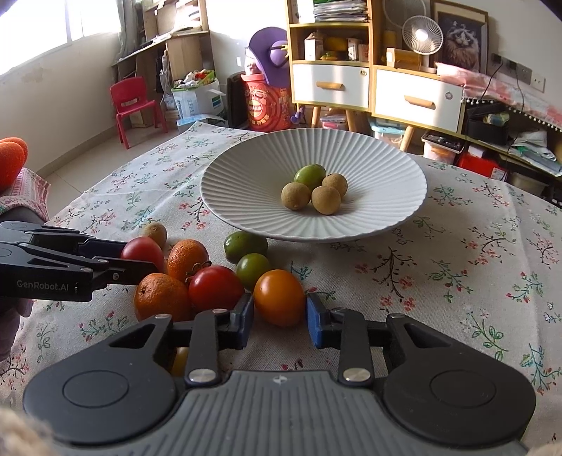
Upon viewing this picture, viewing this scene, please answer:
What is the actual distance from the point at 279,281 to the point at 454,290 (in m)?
0.130

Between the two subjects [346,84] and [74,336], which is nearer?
[74,336]

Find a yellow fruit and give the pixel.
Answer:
(180, 361)

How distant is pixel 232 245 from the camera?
0.191 metres

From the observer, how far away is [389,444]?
0.111 ft

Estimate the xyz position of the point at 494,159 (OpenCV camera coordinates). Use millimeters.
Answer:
(864, -316, 745)

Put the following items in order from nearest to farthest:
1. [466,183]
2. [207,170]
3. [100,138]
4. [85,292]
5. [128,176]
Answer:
[85,292]
[207,170]
[466,183]
[128,176]
[100,138]

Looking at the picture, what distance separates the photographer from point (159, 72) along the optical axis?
1.373 meters

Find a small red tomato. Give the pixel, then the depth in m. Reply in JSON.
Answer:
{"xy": [215, 288], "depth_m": 0.152}

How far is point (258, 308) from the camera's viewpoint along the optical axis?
0.452ft

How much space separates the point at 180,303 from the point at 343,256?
0.120 meters

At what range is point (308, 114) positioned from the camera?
1.202 m

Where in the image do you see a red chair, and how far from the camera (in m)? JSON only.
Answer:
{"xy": [135, 107], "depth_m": 1.506}

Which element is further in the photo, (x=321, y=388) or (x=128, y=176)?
(x=128, y=176)

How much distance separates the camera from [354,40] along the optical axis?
87.4 cm

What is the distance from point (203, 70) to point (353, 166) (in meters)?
1.569

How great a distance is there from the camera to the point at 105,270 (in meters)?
0.138

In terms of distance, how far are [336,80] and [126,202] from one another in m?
0.988

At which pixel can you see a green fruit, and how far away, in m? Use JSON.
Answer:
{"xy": [310, 176], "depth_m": 0.244}

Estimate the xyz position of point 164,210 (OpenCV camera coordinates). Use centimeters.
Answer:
(-12.6, -3.1, 26.7)

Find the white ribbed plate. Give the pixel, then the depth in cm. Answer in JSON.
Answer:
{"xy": [246, 182], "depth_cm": 25.1}

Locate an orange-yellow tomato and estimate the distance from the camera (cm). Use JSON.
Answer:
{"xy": [279, 296], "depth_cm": 13.2}

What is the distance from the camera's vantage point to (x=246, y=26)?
3.847ft
